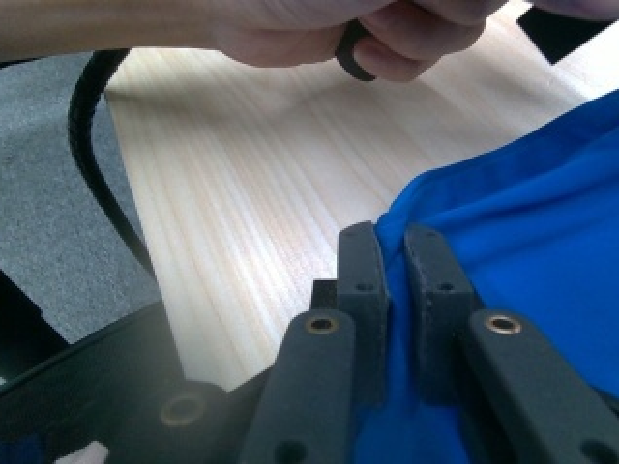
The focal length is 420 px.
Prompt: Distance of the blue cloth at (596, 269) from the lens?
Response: Roughly 10.0 cm.

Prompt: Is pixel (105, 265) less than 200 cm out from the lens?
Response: Yes

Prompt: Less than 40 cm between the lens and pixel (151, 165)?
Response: Yes

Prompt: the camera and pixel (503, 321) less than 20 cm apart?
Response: Yes

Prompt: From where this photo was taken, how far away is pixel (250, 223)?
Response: It's about 15.7 cm away.

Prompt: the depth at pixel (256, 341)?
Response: The camera is 13.1 cm from pixel (256, 341).

